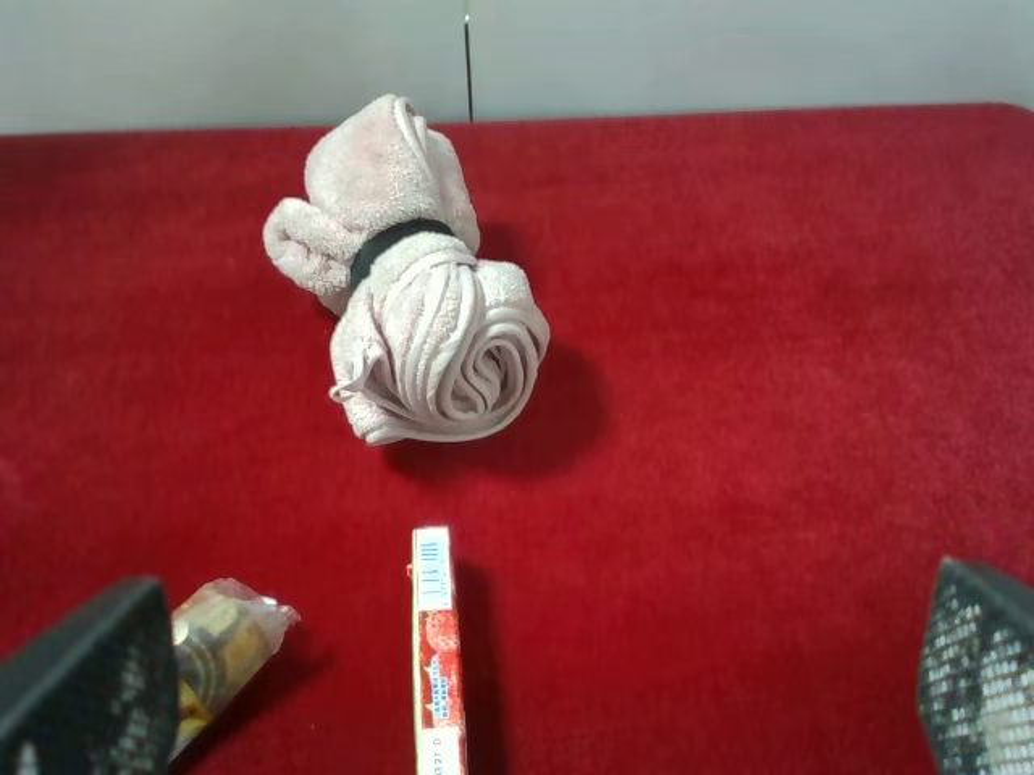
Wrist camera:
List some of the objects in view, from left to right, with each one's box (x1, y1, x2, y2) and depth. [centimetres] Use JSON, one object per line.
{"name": "clear plastic snack packet", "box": [173, 580, 301, 757], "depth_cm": 37.3}
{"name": "pink rolled towel", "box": [263, 95, 549, 444], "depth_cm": 40.2}
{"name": "red white box", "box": [410, 528, 467, 775], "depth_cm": 35.2}

